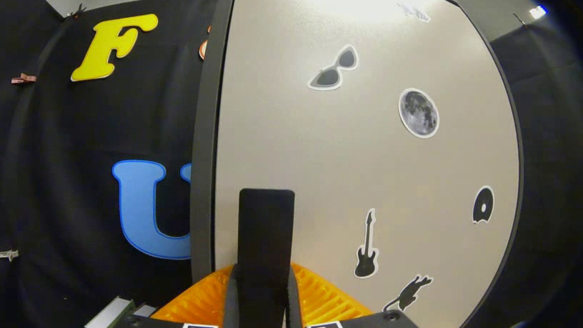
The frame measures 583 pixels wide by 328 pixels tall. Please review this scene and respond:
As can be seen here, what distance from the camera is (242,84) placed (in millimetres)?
155

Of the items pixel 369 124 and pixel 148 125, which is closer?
pixel 369 124

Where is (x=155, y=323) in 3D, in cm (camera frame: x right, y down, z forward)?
(-4.7, 6.8, 5.4)

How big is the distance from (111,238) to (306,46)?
691mm

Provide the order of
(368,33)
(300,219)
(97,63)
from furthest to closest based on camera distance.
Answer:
(97,63)
(368,33)
(300,219)

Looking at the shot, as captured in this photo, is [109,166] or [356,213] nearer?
[356,213]

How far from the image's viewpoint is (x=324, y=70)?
0.163m

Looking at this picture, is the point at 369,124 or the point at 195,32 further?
the point at 195,32

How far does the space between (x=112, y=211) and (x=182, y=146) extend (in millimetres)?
298

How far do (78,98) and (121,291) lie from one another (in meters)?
0.701

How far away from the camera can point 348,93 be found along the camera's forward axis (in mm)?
163

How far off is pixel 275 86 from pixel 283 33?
0.060 m

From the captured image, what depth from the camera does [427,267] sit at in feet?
0.533

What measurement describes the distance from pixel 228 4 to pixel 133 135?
0.510 m

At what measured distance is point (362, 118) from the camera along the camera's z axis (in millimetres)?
163

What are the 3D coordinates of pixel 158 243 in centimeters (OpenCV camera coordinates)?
(-34.9, 24.8, 50.9)

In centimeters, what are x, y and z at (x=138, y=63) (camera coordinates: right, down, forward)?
(-44.6, -34.5, 51.1)

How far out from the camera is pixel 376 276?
15.6cm

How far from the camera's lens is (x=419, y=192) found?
0.540 ft

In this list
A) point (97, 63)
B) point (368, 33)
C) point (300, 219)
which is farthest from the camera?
point (97, 63)

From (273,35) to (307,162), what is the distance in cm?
12.1

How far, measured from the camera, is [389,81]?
0.555 ft

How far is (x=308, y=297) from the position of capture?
0.309ft
